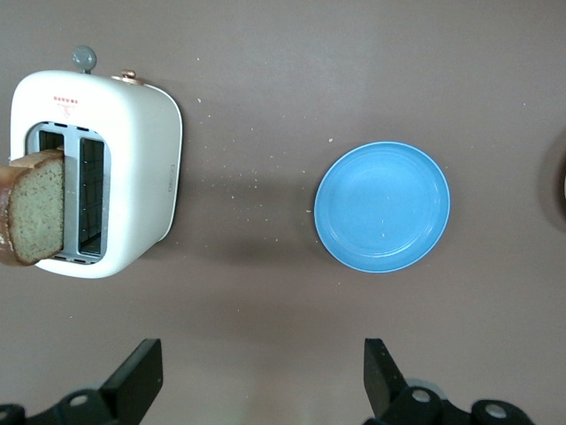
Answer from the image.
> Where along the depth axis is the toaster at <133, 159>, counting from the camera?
36 cm
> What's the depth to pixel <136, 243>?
40 cm
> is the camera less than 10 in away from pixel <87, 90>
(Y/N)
N
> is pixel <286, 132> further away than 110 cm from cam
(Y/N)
N
